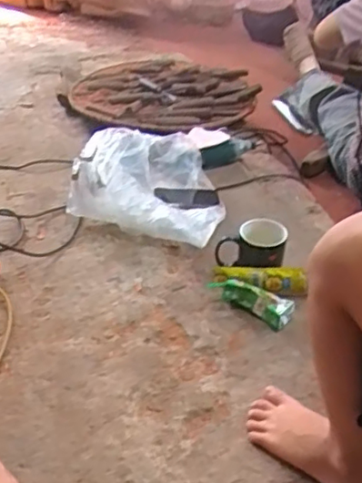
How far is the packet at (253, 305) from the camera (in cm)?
101.9
